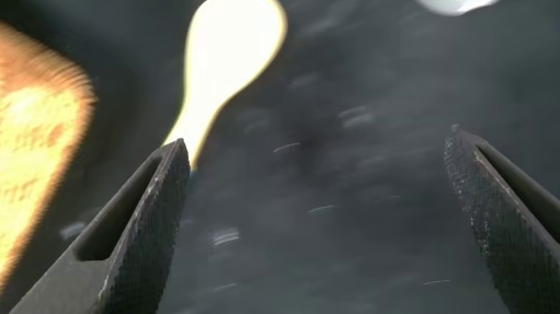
**Could you estimate how far point (157, 41) is from the camera? Tell me briefly.**
Around 20.3 cm.

**Measure how far point (50, 65) and point (89, 146) are from each other. Answer in a sentence.**
I get 4.9 cm.

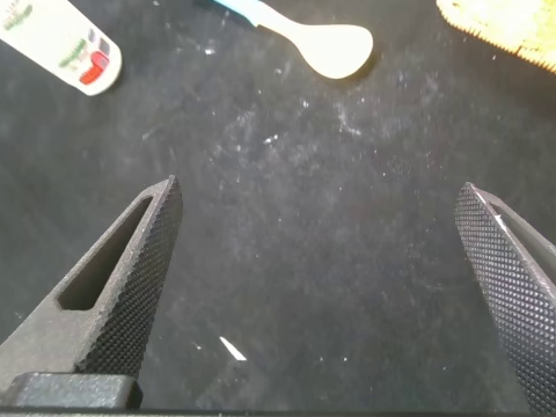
**Could you estimate how far point (440, 338) is from the camera? Tell me briefly.**
Around 21.6 cm.

**Measure how far point (248, 105) and point (61, 390) are from each other. Answer in a sentence.**
I get 25.3 cm.

